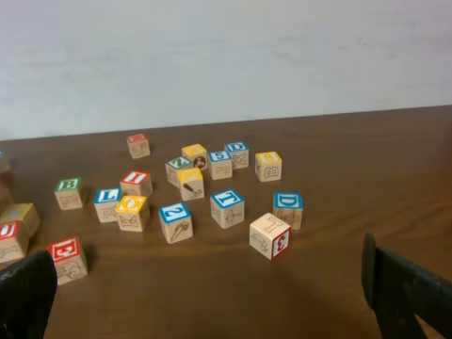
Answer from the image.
If this photo were flipped top-to-bottom, would the yellow block at (131, 203) be to the right or left of the blue-faced cube at (227, 203)?
1: left 2: right
Answer:
1
Tapping the yellow block at (131, 203) on its left side as the camera sees it: will that move the yellow block at (131, 203) away from the blue-faced cube at (227, 203)?
1: no 2: yes
Answer:
1
